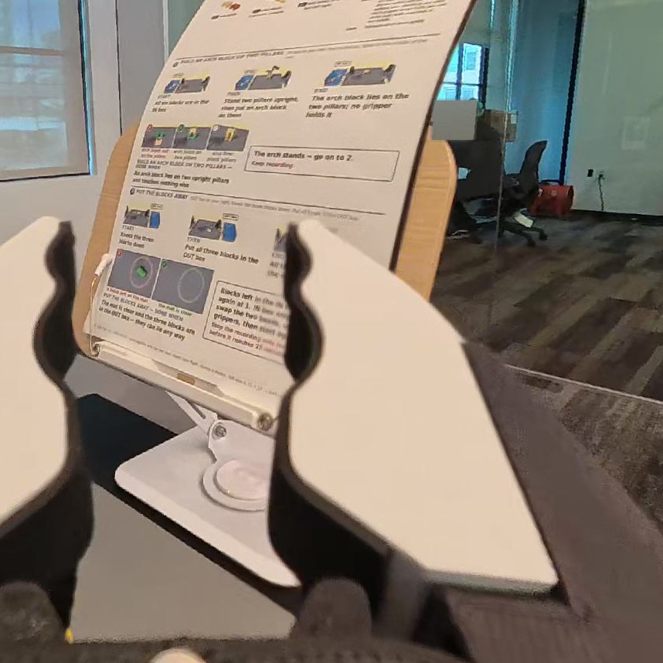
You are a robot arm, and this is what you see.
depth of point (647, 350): 329.6cm
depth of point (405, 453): 8.2cm
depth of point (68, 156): 337.3cm
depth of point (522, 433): 8.8cm
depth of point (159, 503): 55.5cm
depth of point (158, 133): 53.8cm
